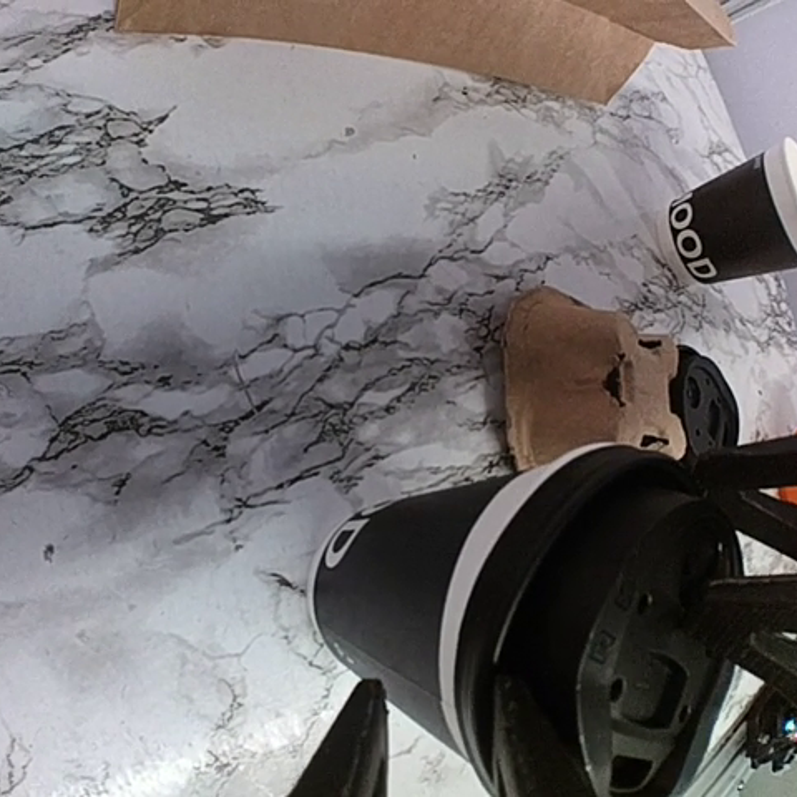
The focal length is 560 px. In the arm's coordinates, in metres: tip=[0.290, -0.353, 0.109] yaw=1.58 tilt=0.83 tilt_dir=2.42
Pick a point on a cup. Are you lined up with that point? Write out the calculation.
Cup: at (761, 220)
Where the gripper would land if it went straight down: (438, 700)
Gap right in the picture ≈ 0.261 m
Gap up in the picture ≈ 0.191 m
Picture right, in the arm's axes = (cos(yaw), sin(yaw)) = (cos(1.58), sin(1.58)) = (-0.009, 1.000)
Picture up, in the arm's axes = (-sin(yaw), cos(yaw)) = (-1.000, -0.009)
Move = gap right × picture right + gap up × picture up = 0.261 × (-0.009, 1.000) + 0.191 × (-1.000, -0.009) = (-0.193, 0.259) m
New position = tip + move = (0.290, -0.353) + (-0.193, 0.259) = (0.097, -0.094) m
Length of the move = √((-0.193)² + 0.259²) = 0.323 m
Lined up (within 0.02 m)? 0.323 ≥ 0.02, so no
